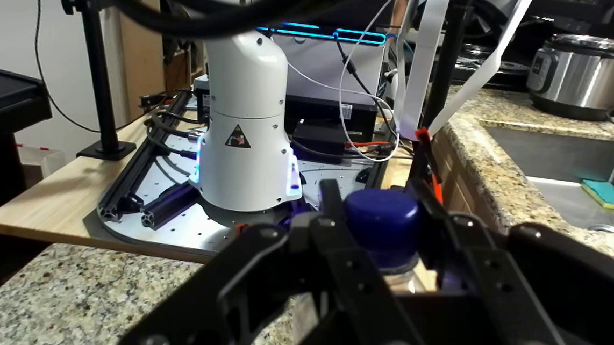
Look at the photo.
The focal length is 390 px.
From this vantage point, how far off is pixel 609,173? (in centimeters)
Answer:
approx. 109.3 centimeters
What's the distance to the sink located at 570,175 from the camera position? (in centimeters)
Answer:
approx. 111.4 centimeters
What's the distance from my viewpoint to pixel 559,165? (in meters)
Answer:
approx. 1.107 meters
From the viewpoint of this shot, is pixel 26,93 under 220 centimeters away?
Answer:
yep
